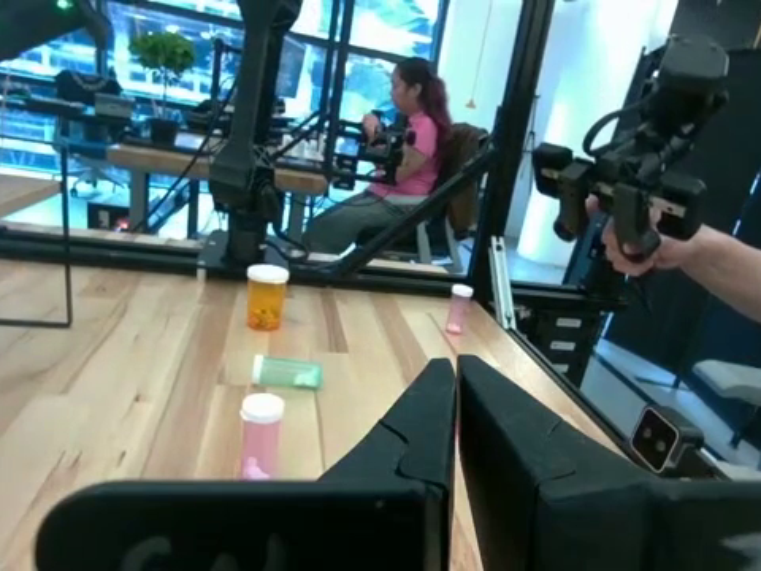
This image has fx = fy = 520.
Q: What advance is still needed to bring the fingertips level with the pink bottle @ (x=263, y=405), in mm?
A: 192 mm
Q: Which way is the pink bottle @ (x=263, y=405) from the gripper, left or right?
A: left
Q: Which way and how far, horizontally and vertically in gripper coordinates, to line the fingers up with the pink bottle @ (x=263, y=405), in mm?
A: left by 103 mm, down by 129 mm
